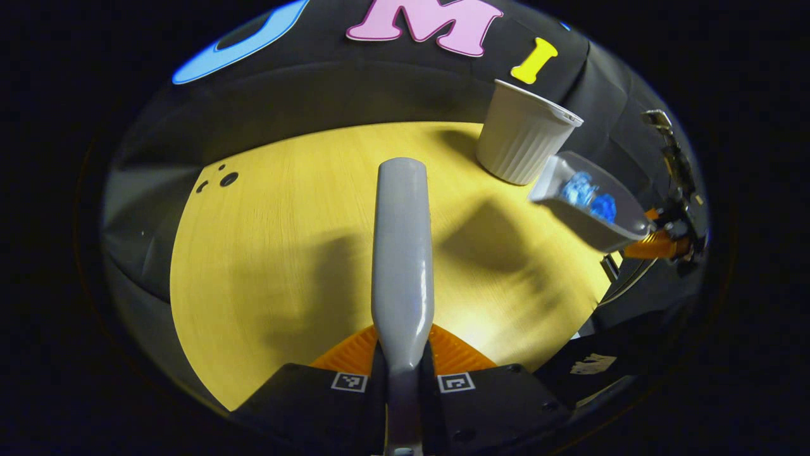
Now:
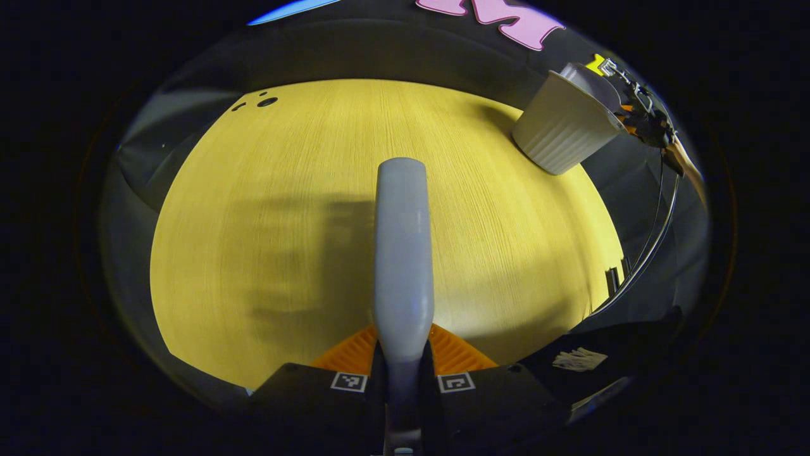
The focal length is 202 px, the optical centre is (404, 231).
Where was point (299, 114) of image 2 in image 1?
[264, 185]
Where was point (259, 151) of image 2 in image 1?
[238, 235]
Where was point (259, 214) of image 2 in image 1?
[263, 304]
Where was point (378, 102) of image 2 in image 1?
[336, 155]
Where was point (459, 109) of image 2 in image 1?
[417, 141]
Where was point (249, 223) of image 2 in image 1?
[257, 313]
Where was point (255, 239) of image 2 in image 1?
[270, 328]
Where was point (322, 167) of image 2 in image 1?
[304, 246]
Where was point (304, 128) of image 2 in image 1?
[274, 203]
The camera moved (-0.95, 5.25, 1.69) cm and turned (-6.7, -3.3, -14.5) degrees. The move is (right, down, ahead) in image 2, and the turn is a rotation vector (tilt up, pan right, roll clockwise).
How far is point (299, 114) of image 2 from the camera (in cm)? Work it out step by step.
Match in image 1: (264, 185)
Lens distortion: too large to triangulate
Estimated depth ≈ 26.1 cm
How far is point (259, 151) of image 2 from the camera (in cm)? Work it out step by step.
Match in image 1: (238, 235)
Lens distortion: too large to triangulate
Estimated depth ≈ 21.3 cm
